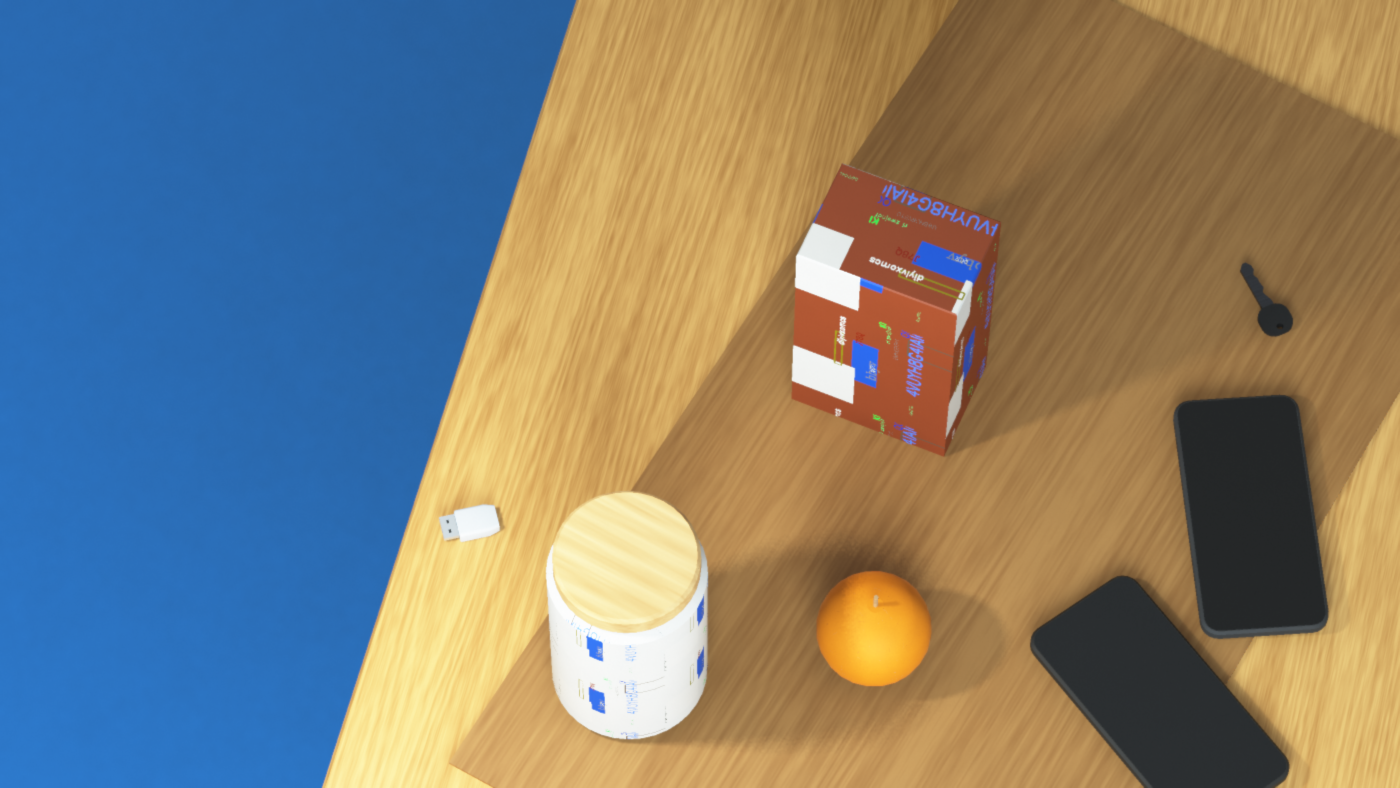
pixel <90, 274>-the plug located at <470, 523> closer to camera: plug located at <470, 523>
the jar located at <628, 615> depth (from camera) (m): 2.68
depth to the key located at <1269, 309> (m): 2.93
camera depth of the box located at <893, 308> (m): 2.77
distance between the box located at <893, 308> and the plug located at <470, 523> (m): 0.28
